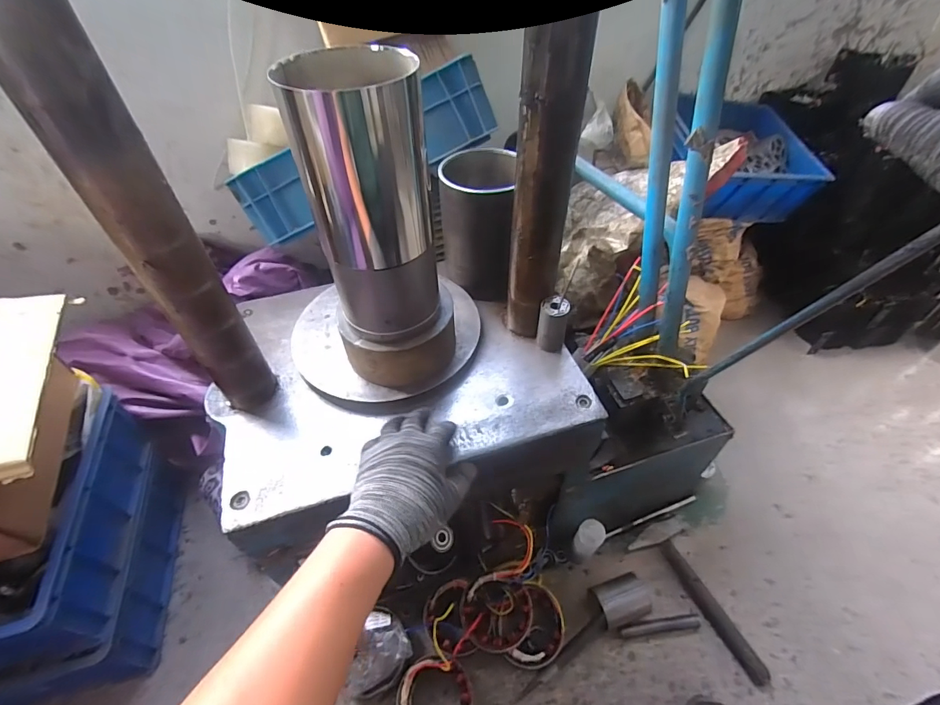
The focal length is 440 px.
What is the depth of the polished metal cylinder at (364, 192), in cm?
44.7
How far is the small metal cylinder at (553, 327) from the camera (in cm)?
60.6
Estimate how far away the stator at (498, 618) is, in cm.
73.1
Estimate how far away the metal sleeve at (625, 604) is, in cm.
75.9
